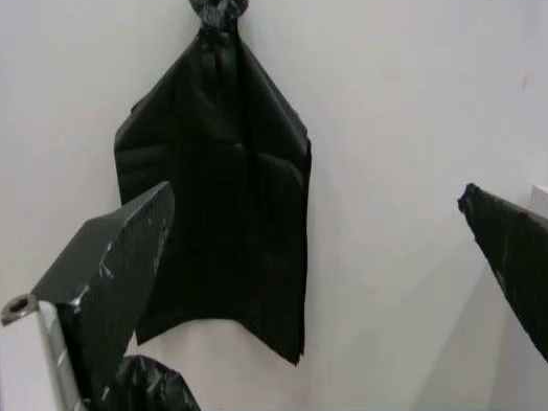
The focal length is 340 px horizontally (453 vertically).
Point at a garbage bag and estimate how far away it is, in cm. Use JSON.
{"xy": [214, 130], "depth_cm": 51.4}
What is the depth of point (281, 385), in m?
0.629
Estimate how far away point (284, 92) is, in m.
0.517
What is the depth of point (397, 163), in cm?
53.4
